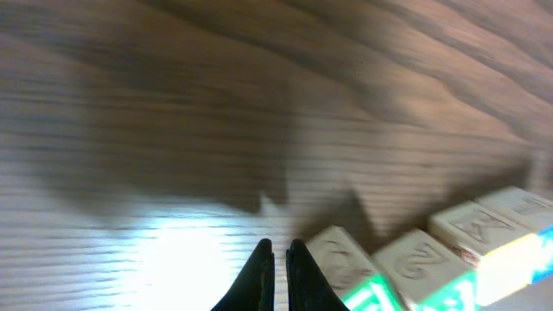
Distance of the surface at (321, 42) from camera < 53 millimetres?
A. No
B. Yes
A

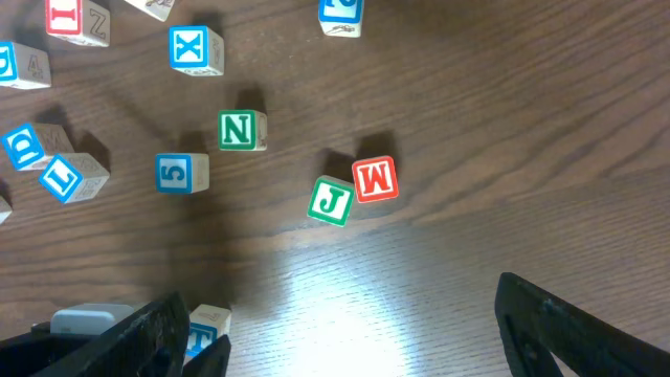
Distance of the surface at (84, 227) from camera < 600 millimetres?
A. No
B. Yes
B

